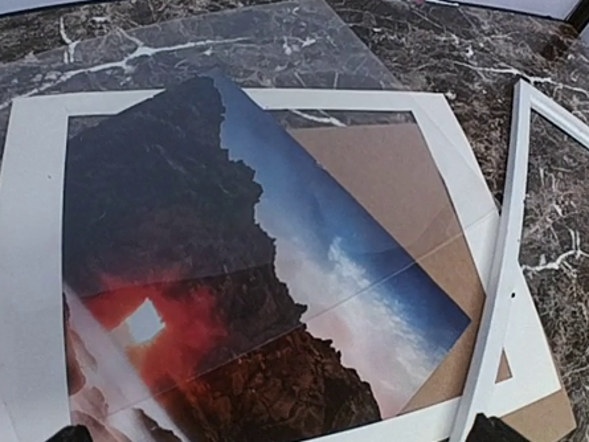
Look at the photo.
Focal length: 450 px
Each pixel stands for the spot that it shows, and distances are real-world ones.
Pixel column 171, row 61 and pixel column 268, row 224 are 17.5 centimeters apart.
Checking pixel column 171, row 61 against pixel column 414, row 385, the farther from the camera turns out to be pixel column 171, row 61.
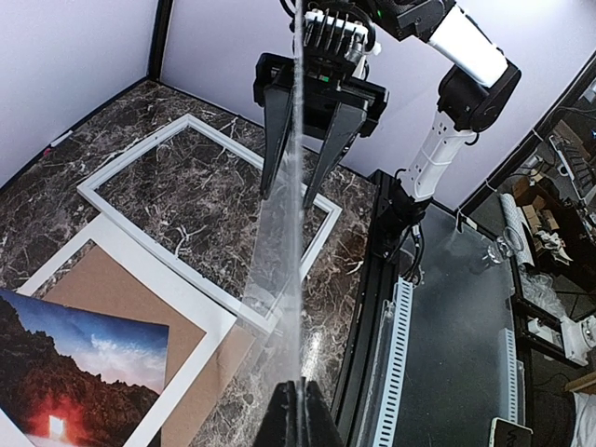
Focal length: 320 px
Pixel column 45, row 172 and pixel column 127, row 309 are 34.2 centimeters apart.
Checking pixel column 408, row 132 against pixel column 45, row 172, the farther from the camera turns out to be pixel column 408, row 132.
